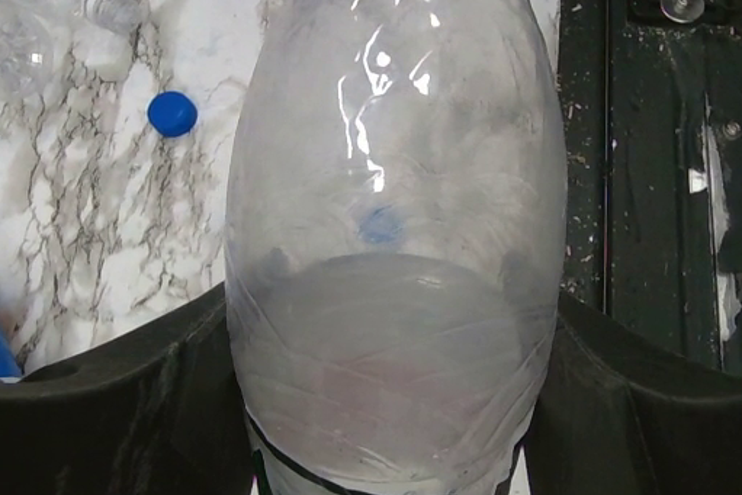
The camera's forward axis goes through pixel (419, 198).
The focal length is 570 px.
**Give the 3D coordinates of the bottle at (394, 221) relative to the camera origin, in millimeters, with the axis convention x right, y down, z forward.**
(-3, 3, 76)

